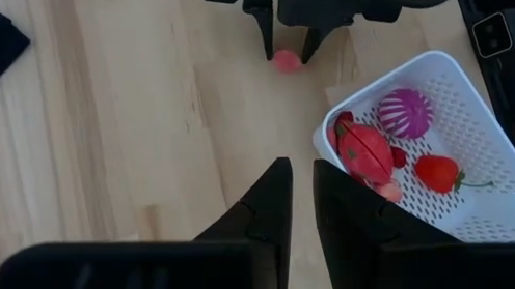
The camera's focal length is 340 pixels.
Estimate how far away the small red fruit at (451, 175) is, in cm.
36.2
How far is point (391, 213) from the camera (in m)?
0.07
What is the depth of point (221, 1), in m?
0.31
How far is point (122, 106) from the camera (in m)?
0.36
